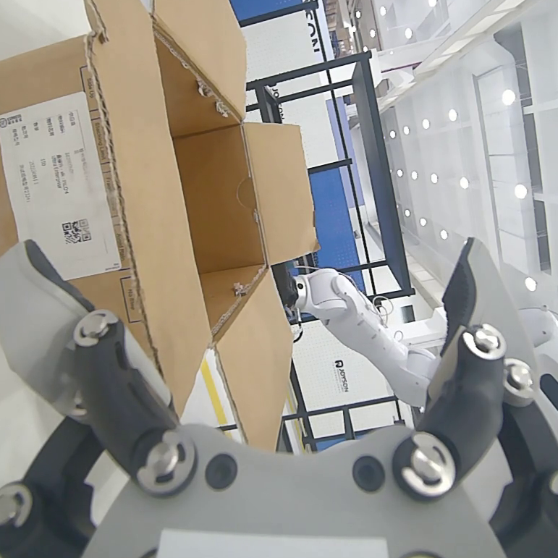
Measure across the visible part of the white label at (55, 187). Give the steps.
Physical size ≈ 12.8 cm
Endpoints: (38, 103), (75, 278)
Apparent size = √((75 − 38)² + (278 − 103)²) = 179 px
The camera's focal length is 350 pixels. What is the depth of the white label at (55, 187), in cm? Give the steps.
Distance = focal length × physical size ÷ apparent size = 350 × 12.8 ÷ 179 = 25.0 cm
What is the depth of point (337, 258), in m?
3.39
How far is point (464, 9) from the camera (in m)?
4.77
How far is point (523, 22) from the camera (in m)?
4.48
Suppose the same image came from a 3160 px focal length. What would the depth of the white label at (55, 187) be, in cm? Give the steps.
Distance = focal length × physical size ÷ apparent size = 3160 × 12.8 ÷ 179 = 226.0 cm
